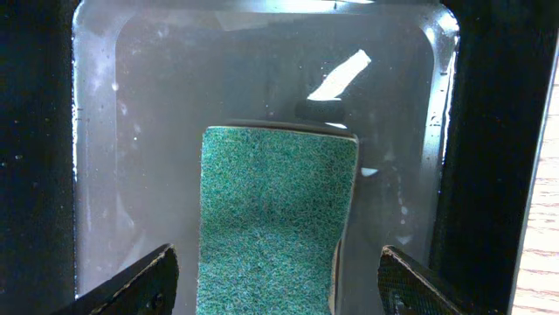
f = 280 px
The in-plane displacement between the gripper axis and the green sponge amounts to 0 millimeters to the left and 14 millimeters up.
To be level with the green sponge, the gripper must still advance 14 millimeters.
